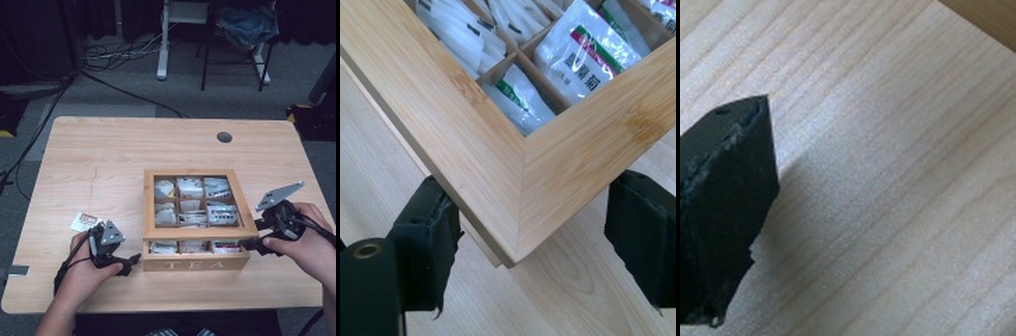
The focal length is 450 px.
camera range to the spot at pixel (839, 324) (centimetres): 9
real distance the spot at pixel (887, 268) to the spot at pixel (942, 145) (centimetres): 3
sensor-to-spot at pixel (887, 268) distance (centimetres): 10
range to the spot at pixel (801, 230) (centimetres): 10
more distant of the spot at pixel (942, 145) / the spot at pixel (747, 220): spot at pixel (942, 145)
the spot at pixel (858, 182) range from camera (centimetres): 10
